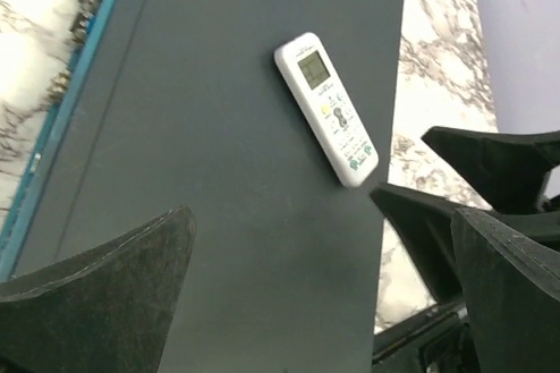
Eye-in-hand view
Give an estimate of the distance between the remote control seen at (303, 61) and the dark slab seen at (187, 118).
approx 10.7 cm

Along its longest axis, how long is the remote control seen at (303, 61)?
My estimate is 12.9 cm.

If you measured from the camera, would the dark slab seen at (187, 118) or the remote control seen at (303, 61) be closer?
It looks like the dark slab is nearer.

